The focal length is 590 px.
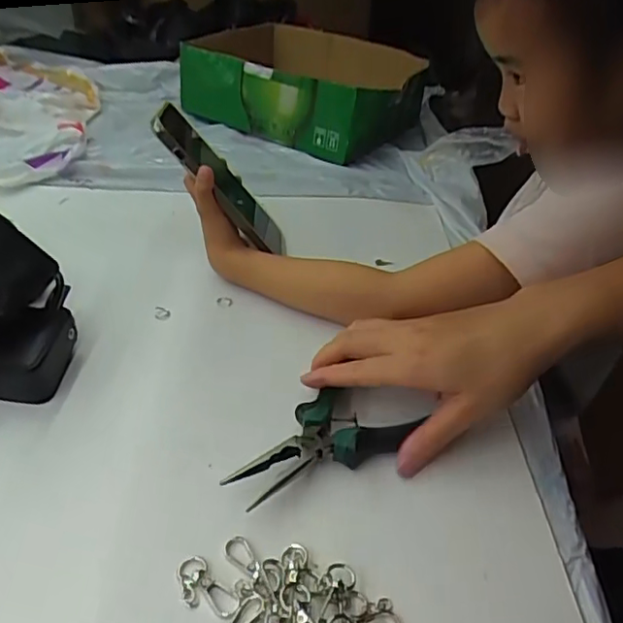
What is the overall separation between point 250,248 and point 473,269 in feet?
0.614

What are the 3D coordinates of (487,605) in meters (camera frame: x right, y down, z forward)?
(0.090, 0.150, 0.301)

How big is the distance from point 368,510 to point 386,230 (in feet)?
1.360

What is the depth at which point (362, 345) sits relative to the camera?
0.394 m

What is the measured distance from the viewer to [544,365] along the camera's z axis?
0.355m

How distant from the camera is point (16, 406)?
397 mm

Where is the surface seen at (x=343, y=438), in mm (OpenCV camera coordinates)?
(19, 78, 363)

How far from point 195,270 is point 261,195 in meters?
0.191

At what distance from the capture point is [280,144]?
2.612ft

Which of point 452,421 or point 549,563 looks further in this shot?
point 452,421

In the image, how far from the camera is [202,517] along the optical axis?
33.9 centimetres

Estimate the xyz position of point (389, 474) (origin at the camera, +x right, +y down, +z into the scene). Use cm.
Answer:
(4.8, 10.1, 36.3)

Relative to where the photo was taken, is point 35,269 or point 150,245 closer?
point 35,269

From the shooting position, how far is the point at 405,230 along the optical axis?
2.278 feet

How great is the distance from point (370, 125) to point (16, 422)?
0.630 m

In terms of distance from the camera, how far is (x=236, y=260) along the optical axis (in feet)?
1.644

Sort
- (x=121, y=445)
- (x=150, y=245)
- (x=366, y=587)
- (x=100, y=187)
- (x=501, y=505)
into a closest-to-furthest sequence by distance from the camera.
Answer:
(x=366, y=587), (x=501, y=505), (x=121, y=445), (x=150, y=245), (x=100, y=187)

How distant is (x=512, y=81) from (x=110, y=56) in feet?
2.766

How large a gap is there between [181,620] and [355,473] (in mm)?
128

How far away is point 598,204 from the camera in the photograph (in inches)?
17.27

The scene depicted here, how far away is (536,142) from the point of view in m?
0.530

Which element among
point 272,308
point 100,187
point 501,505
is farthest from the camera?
point 100,187

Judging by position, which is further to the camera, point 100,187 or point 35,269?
point 100,187
